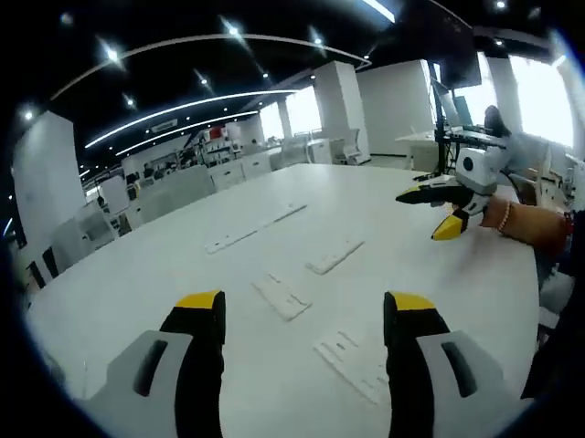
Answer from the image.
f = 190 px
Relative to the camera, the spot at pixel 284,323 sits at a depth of 8.7 in.
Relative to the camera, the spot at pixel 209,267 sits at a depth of 15.3 in.
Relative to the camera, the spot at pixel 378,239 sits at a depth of 14.4 in.
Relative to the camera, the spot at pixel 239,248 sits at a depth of 17.9 in.
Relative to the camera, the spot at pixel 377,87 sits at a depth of 138.5 in.
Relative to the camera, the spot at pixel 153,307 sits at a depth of 10.4 in.
